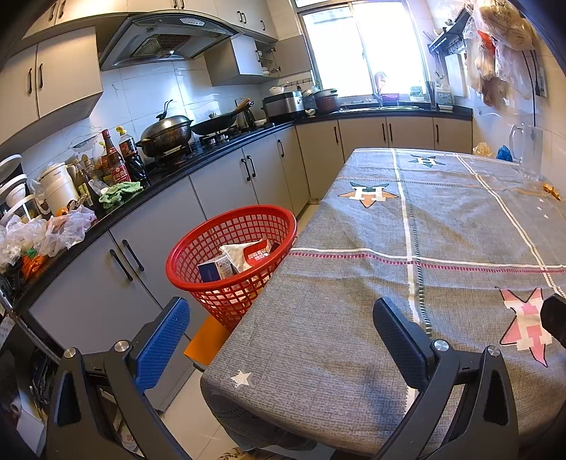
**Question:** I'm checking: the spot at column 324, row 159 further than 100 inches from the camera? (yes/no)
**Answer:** No.

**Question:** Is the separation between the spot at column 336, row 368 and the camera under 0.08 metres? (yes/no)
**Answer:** No.

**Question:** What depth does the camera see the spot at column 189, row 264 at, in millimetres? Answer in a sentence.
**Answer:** From where the picture was taken, the spot at column 189, row 264 is about 351 millimetres away.

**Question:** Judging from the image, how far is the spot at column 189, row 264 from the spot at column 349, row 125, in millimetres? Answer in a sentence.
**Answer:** The vector from the spot at column 189, row 264 to the spot at column 349, row 125 has a length of 1536 millimetres.

